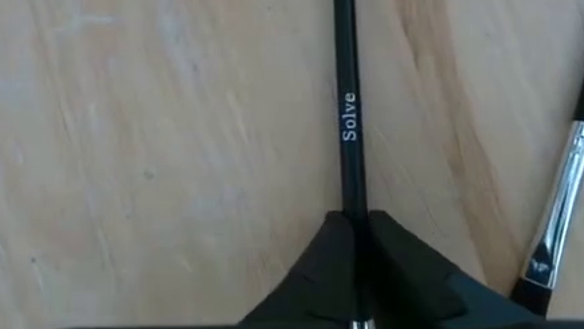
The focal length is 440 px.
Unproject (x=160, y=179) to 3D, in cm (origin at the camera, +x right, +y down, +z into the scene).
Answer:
(-3.0, 0.3, 10.3)

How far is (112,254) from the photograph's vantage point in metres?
0.105

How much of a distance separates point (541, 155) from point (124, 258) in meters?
0.099

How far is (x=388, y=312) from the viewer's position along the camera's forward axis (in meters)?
0.080

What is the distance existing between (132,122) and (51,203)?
0.090 ft

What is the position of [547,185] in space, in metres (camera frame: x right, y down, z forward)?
(0.057, 0.005, 0.094)

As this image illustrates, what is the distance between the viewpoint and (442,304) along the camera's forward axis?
0.201ft

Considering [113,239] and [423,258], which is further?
[113,239]

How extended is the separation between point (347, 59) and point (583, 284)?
0.073m

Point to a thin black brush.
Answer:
(347,83)

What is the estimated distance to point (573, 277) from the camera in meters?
0.094

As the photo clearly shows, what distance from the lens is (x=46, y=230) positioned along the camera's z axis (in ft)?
0.347

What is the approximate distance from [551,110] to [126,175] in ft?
0.319

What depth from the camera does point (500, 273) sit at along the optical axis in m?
0.097

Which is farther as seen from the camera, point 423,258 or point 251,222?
point 251,222

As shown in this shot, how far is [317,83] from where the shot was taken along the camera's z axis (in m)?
0.099

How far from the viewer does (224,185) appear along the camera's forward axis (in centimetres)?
10.2
